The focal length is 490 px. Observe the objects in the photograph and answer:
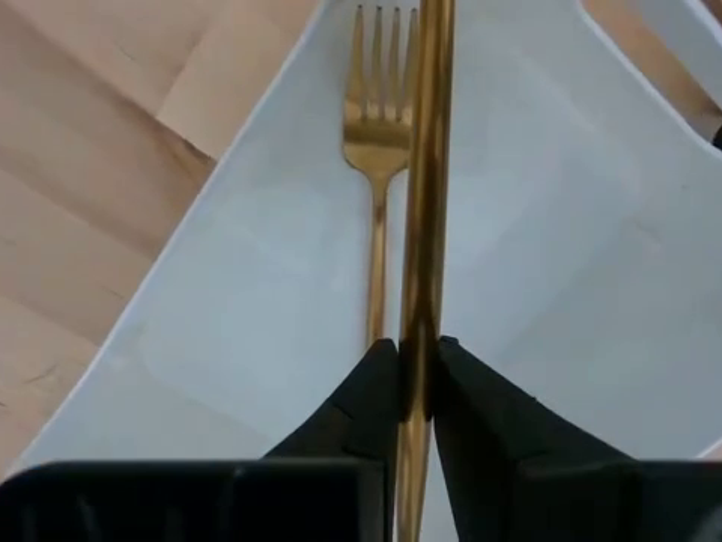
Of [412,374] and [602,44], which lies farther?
[602,44]

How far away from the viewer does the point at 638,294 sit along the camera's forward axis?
19.1 centimetres

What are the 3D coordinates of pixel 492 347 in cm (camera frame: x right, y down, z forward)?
(5.4, 3.1, 19.7)

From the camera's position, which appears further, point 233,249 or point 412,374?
point 233,249

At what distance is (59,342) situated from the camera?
19.3 cm

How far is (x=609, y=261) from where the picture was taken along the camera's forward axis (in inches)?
7.25

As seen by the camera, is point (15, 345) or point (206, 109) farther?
point (15, 345)

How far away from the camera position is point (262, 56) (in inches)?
5.87

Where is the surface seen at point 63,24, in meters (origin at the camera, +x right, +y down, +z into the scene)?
(-0.086, -0.072, 0.144)

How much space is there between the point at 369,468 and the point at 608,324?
7.32 inches

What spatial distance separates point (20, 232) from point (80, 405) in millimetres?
79

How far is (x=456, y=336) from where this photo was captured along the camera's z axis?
193mm

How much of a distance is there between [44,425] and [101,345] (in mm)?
53

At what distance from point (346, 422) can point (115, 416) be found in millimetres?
182

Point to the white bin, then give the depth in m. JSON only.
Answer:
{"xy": [575, 286], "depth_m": 0.189}

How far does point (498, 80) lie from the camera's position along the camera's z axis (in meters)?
0.153

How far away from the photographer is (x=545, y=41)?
149 millimetres

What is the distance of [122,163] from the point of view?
16.2cm

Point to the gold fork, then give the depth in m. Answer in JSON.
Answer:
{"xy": [378, 151], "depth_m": 0.160}
